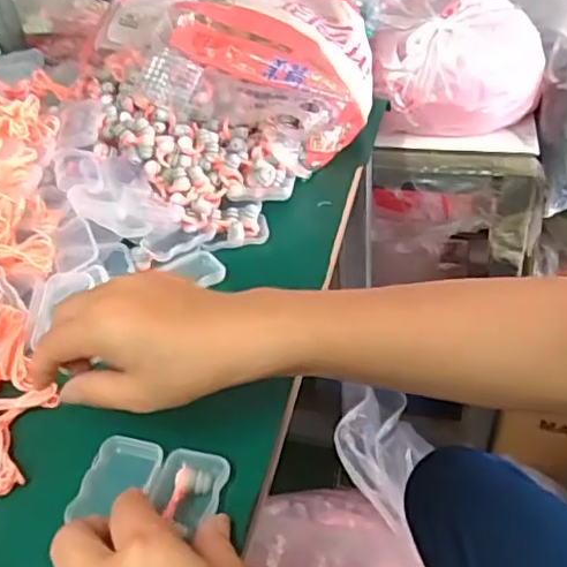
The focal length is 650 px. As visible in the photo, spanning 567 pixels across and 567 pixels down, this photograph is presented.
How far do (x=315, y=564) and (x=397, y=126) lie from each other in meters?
0.513

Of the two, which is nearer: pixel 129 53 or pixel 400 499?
pixel 129 53

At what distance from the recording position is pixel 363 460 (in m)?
0.962

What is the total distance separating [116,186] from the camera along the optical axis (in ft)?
1.674

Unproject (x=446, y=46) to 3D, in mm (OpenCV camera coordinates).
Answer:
(185, -268, 715)

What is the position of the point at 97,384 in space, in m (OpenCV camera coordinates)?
(-0.099, 0.053, 0.351)

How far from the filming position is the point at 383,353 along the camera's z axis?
1.122ft

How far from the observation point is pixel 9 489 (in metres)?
0.364

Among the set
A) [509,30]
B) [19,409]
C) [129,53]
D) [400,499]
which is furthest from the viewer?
[400,499]

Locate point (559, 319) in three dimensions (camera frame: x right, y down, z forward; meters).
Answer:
(0.142, 0.018, 0.338)

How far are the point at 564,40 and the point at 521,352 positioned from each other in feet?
1.922

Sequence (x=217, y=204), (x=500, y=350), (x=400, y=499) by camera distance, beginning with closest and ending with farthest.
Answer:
1. (x=500, y=350)
2. (x=217, y=204)
3. (x=400, y=499)

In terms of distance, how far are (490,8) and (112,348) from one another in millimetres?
628

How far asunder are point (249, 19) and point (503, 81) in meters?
0.317

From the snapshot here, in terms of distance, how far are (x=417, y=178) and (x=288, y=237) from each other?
12.41 inches

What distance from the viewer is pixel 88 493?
35.5 cm

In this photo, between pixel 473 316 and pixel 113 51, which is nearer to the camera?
pixel 473 316

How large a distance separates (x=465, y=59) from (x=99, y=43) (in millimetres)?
396

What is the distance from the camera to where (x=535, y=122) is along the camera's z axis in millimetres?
758

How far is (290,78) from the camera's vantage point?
0.558m

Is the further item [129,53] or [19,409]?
[129,53]

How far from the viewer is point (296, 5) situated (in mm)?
626

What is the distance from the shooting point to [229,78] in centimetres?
56.5
